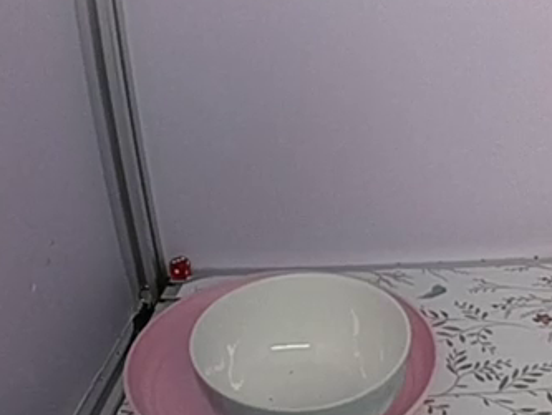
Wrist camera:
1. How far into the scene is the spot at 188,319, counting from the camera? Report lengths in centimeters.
Around 38.9cm.
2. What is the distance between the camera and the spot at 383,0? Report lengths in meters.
Around 0.431m.
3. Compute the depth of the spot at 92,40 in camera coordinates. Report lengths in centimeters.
Around 44.3cm.
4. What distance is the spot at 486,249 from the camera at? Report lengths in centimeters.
Around 50.3cm.
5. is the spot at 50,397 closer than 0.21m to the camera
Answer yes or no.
No.
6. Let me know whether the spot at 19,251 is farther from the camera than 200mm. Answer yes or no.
Yes.
